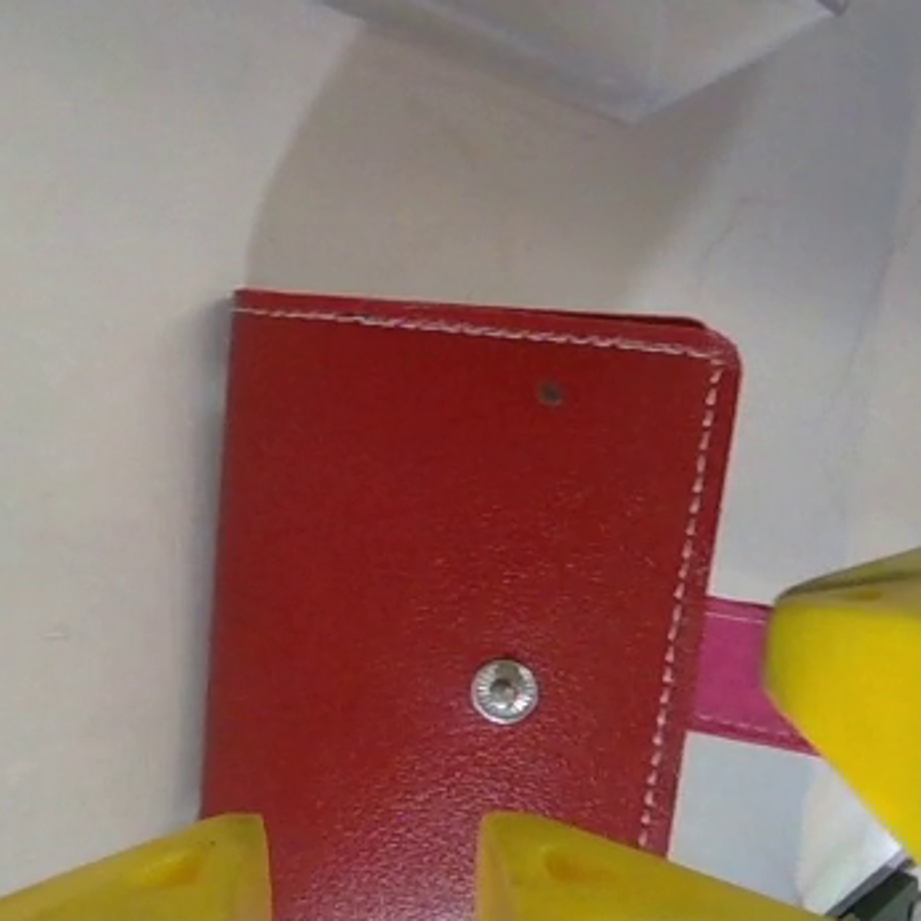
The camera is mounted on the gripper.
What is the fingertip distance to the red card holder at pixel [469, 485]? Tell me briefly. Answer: Roughly 6.5 cm.
